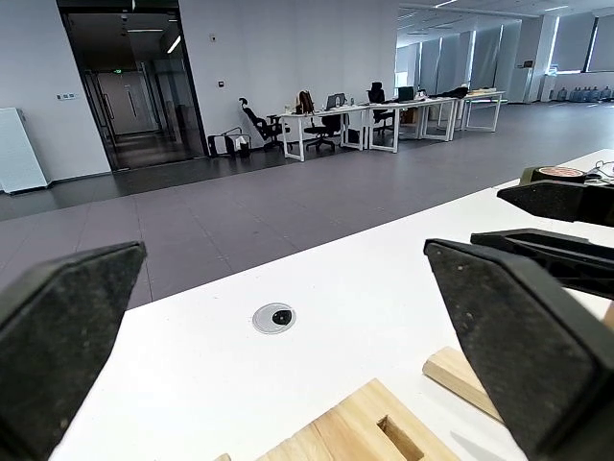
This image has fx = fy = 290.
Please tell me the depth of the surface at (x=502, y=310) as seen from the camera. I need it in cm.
6 centimeters
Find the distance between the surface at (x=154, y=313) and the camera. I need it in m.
0.44 meters
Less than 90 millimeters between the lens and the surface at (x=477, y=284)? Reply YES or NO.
YES
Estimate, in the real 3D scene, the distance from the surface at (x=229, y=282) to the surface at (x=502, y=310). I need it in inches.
19 inches
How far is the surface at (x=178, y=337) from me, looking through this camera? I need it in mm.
392 millimeters
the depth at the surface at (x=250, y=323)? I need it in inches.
16 inches
